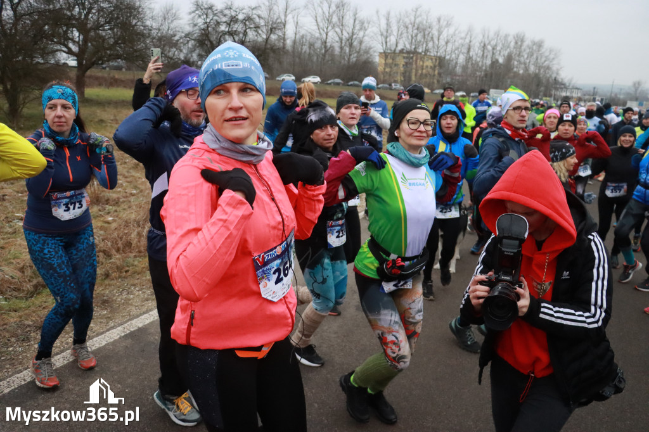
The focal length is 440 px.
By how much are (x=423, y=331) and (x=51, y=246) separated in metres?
3.39

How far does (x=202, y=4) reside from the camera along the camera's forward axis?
2923cm

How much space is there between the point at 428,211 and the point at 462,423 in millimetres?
1552

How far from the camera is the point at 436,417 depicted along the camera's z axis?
3.21 m

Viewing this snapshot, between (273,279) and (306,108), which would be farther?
(306,108)

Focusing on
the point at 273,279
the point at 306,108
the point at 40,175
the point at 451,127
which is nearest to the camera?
the point at 273,279

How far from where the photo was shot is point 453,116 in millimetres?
5172

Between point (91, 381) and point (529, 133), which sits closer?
point (91, 381)

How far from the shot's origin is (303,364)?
148 inches

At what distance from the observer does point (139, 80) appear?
10.2 ft

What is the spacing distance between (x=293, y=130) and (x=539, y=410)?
3124 millimetres

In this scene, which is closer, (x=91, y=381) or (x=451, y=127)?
(x=91, y=381)

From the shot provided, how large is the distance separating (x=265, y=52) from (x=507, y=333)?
3113 cm

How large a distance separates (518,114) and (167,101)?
3.30m

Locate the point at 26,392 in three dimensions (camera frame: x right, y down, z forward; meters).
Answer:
(-2.15, 1.28, 3.18)

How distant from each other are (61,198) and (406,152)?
252 cm

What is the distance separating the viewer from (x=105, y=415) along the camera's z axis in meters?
3.05

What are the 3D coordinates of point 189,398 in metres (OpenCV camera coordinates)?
(-0.96, 1.30, 3.13)

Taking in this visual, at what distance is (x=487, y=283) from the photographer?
191 centimetres

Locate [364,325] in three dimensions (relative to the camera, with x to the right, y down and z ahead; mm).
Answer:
(402, 1110, 4469)

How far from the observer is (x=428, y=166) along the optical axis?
3529 mm

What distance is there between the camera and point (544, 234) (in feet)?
6.62

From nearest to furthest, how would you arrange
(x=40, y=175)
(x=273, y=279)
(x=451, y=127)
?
(x=273, y=279)
(x=40, y=175)
(x=451, y=127)
